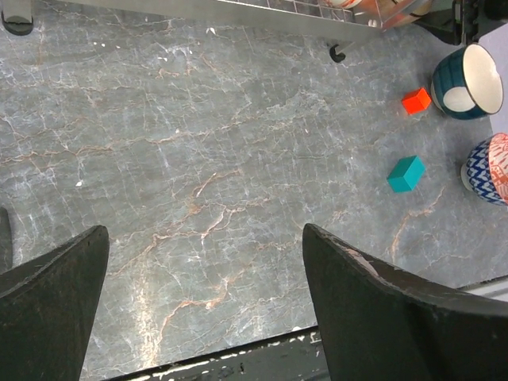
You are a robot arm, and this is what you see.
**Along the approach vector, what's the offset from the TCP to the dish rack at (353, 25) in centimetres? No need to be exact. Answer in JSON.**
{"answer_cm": 30}

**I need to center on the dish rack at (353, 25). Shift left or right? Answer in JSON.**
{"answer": "right"}

